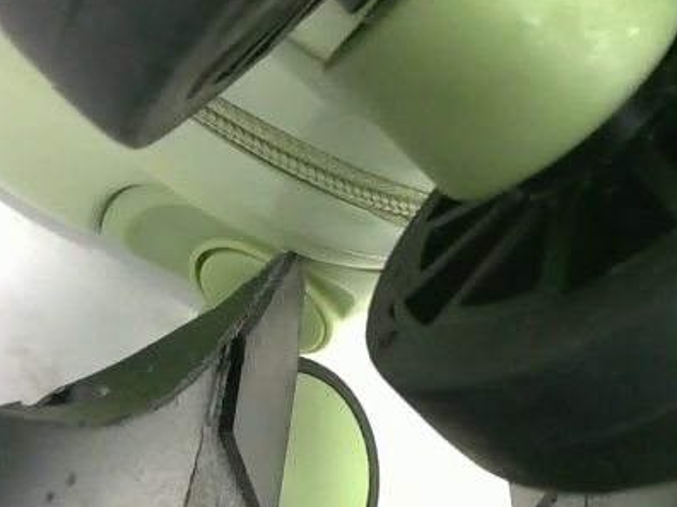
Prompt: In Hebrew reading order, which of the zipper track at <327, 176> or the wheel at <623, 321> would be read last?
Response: The zipper track.

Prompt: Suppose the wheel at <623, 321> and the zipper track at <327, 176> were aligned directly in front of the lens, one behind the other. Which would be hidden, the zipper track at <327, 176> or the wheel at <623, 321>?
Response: The zipper track.

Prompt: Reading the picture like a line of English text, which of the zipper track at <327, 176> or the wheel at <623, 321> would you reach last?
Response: The wheel.

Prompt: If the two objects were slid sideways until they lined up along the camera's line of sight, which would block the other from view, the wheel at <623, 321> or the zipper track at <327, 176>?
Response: The wheel.

